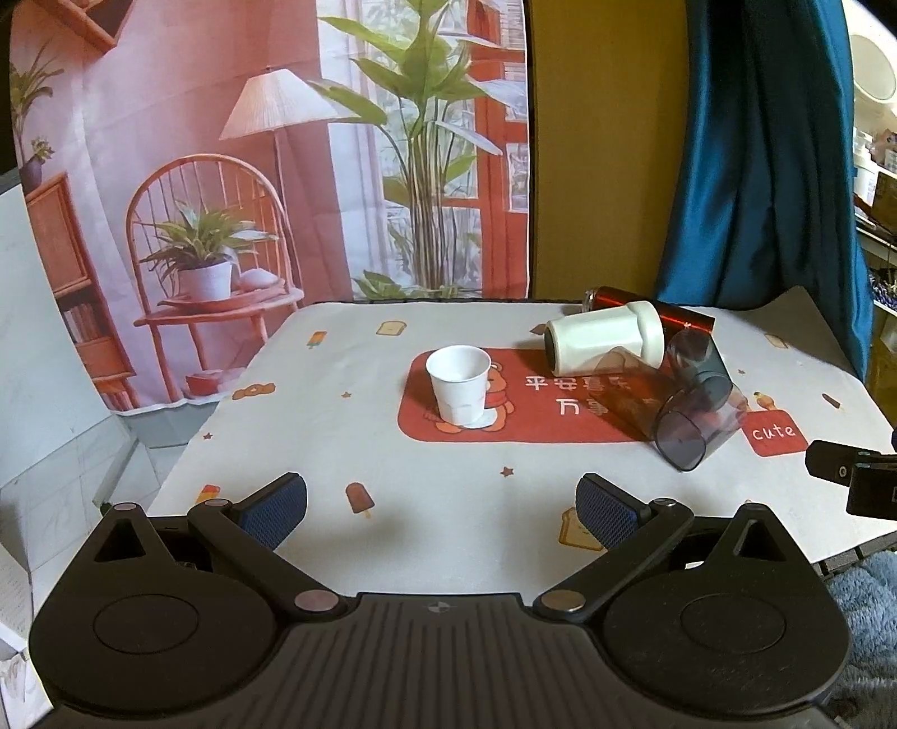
**Suppose the small white paper cup at pixel (x=460, y=389) and the cream cup at pixel (x=606, y=336) swapped positions. From the camera's view, which side of the small white paper cup at pixel (x=460, y=389) would the cream cup at pixel (x=606, y=336) sit on, right or left?**
left

**If the small white paper cup at pixel (x=460, y=389) is struck on the side facing toward the brown translucent cup at pixel (x=633, y=392), which way does it get knocked from the camera's view, left or right?**
left

**Using clock directions with 12 straight ahead, is the cream cup at pixel (x=606, y=336) nearer 3 o'clock or 9 o'clock for someone behind the camera facing the same way?**
3 o'clock

**If the photo were rotated a quarter turn clockwise, would the brown translucent cup at pixel (x=633, y=392) end up nearer the top or bottom?**
bottom

